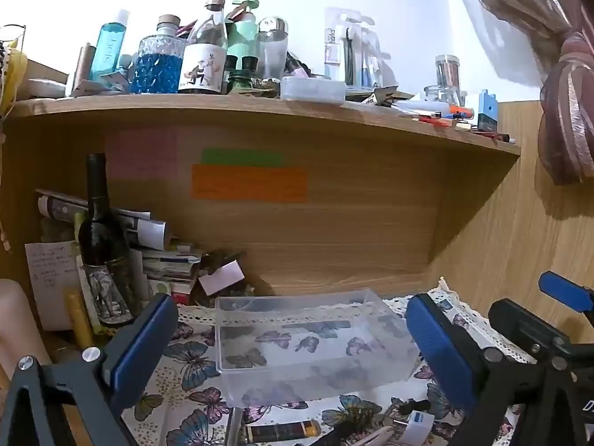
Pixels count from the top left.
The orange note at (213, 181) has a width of 6 centimeters.
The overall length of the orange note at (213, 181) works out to 21 centimeters.
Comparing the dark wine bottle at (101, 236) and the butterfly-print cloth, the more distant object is the dark wine bottle.
